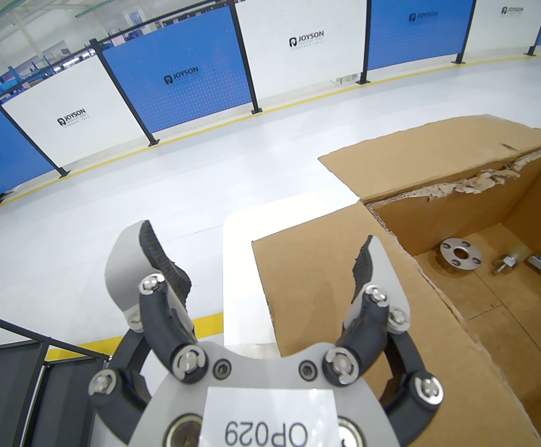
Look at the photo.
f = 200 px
* **the spot at pixel (418, 83) compared to the spot at pixel (394, 146), nearer:** spot at pixel (394, 146)
* **viewer distance to the spot at pixel (274, 32) (cm):** 207
* **the spot at pixel (274, 32) / the spot at pixel (418, 83) distance (cm):** 177
* **depth of the spot at pixel (447, 94) (cm):** 207
* **deeper of the spot at pixel (131, 48) and the spot at pixel (83, 148):** spot at pixel (83, 148)
